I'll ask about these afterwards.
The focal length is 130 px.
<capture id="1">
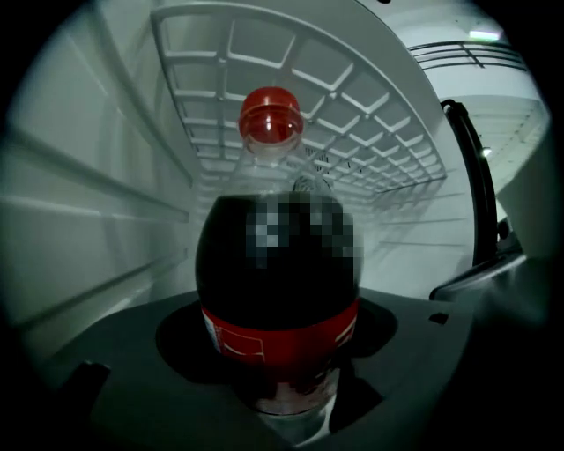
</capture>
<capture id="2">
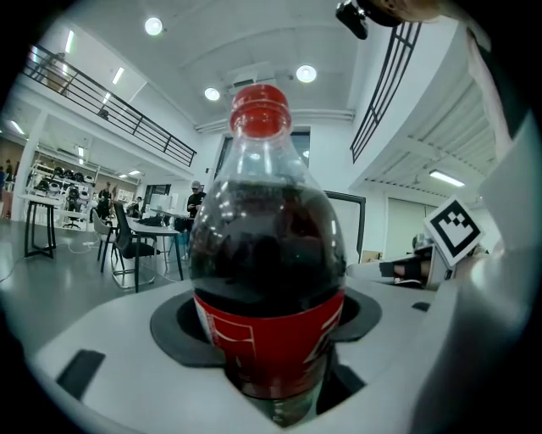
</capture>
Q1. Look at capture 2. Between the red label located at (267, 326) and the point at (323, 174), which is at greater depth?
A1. The point at (323, 174).

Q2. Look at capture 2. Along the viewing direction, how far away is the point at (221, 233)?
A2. 7.8 cm.

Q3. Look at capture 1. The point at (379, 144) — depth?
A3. 10.8 cm.

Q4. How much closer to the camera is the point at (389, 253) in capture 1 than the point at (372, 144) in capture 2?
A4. 179.7 cm.

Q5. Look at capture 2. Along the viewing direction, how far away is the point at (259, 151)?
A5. 10.0 cm.

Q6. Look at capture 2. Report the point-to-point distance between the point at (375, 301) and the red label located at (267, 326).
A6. 8.7 cm.

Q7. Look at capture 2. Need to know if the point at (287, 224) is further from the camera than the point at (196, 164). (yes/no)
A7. No.

